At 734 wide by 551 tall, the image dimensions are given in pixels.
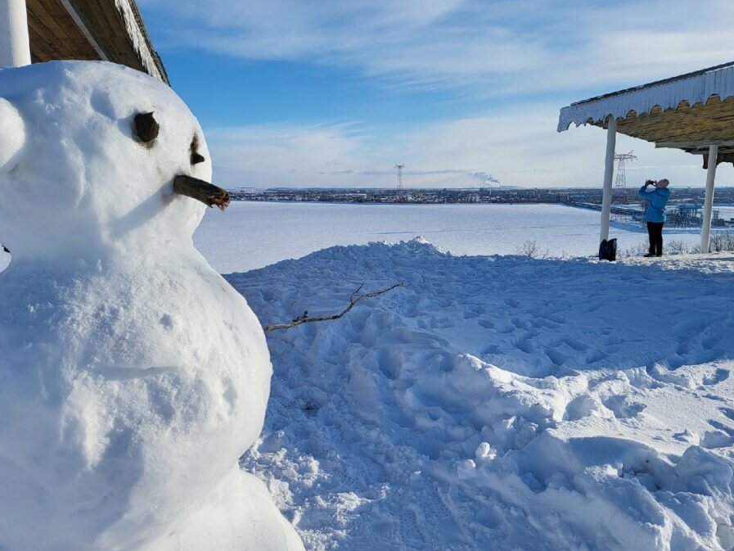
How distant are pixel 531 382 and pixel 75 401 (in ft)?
9.01

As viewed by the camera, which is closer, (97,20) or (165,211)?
(165,211)

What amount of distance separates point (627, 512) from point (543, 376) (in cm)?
151

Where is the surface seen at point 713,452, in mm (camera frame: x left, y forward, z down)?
(-1554, 2131, 791)

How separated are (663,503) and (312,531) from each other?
141 cm

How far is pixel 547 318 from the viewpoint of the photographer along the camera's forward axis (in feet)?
14.9

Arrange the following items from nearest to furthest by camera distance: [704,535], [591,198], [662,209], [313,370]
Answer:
1. [704,535]
2. [313,370]
3. [662,209]
4. [591,198]

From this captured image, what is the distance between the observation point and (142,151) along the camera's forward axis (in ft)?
3.21

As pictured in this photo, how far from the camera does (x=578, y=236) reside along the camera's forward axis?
1689cm

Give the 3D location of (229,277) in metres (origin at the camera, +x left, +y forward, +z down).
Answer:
(1.89, 6.77, 0.02)

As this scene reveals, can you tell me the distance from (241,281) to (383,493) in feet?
14.9

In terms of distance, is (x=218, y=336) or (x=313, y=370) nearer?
(x=218, y=336)

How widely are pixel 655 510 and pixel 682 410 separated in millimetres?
1231

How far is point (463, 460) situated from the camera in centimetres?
239

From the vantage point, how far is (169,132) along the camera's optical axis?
1.02m

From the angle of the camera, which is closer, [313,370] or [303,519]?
[303,519]

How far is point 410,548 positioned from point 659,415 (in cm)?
170

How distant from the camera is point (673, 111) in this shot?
7124 mm

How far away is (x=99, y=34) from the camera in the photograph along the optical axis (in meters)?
3.91

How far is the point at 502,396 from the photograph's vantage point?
2744 mm

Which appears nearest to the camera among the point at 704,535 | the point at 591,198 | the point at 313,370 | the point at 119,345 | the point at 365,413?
the point at 119,345

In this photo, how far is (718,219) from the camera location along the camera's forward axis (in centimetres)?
2408

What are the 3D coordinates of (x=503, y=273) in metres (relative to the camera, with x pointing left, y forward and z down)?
(-1.87, 6.53, -0.02)
